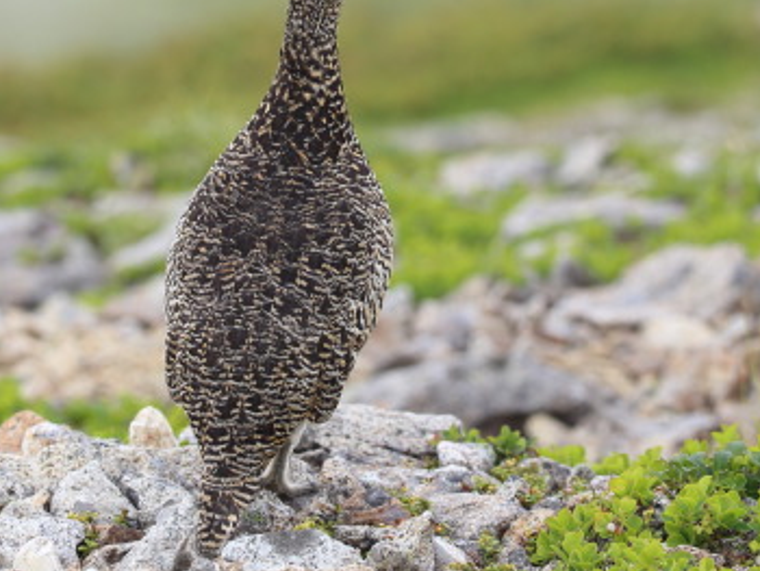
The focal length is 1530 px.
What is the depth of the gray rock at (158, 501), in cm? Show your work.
Endpoints: (127, 495), (192, 495)
Real span ≈ 34.7 cm
Apparent span = 192 − 127 = 65 px
Distance from the camera = focal length × real span ÷ apparent span = 1530 × 34.7 ÷ 65 = 816.8 cm
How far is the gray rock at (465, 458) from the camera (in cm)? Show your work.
Endpoints: (436, 453), (495, 458)
Real span ≈ 33.8 cm
Apparent span = √((495 − 436)² + (458 − 453)²) = 59 px
Distance from the camera = focal length × real span ÷ apparent span = 1530 × 33.8 ÷ 59 = 876.5 cm
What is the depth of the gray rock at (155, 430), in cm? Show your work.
Endpoints: (127, 438), (178, 439)
Real span ≈ 30.0 cm
Apparent span = √((178 − 127)² + (439 − 438)²) = 51 px
Distance from the camera = focal length × real span ÷ apparent span = 1530 × 30.0 ÷ 51 = 900.0 cm
